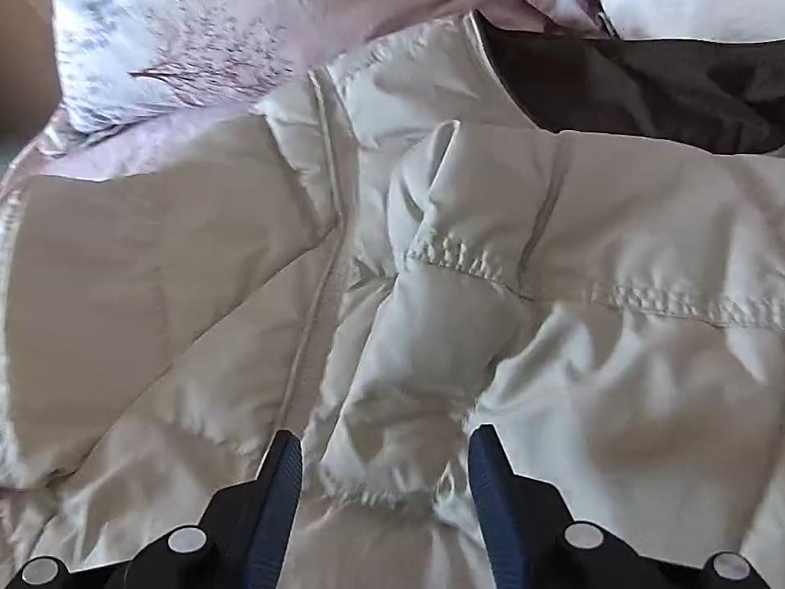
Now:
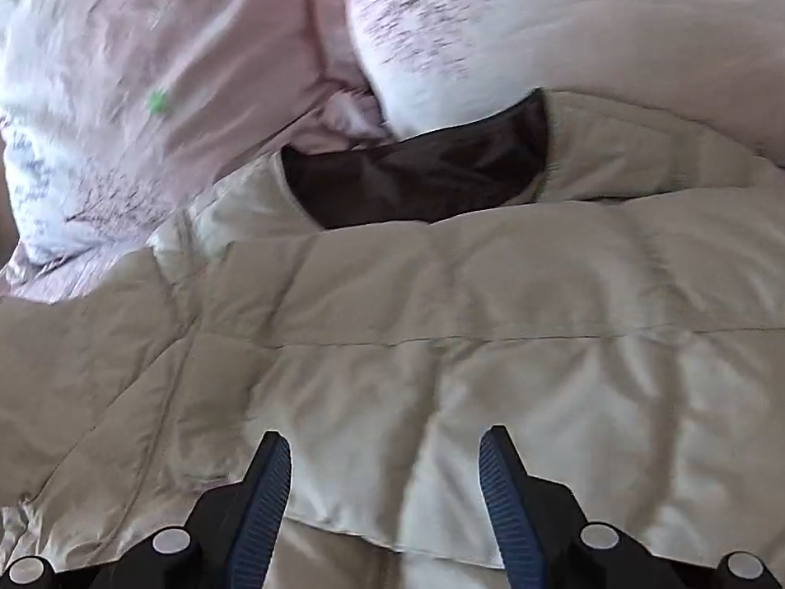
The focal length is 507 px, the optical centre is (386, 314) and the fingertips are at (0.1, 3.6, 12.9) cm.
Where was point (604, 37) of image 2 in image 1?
out of view
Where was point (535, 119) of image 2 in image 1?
out of view
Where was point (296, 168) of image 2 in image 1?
[494, 42]
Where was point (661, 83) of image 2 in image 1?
out of view
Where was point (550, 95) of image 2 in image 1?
out of view
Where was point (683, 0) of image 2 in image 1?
out of view
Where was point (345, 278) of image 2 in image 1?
[634, 210]
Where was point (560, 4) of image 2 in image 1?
out of view
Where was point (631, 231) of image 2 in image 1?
out of view
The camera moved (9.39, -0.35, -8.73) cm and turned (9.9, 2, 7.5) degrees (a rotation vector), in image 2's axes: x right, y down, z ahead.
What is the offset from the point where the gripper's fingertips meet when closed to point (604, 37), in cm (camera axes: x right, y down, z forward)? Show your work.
In image 1: out of view, so can't triangulate
Depth ≈ 21.4 cm
Right of the camera ≈ 11.1 cm
Down from the camera ≈ -14.2 cm
Offset = (right, down, depth) - fingertips = (11.1, -14.2, 21.4) - (0.1, 3.6, 12.9) = (11.0, -17.8, 8.5) cm
Is that point where the fingertips would close? no
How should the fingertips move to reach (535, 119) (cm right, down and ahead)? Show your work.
In image 1: out of view, so can't triangulate
Depth ≈ 25.2 cm
Right of the camera ≈ 8.1 cm
Down from the camera ≈ -10.6 cm
Offset = (right, down, depth) - fingertips = (8.1, -10.6, 25.2) - (0.1, 3.6, 12.9) = (8.0, -14.2, 12.3) cm
Is that point where the fingertips would close? no
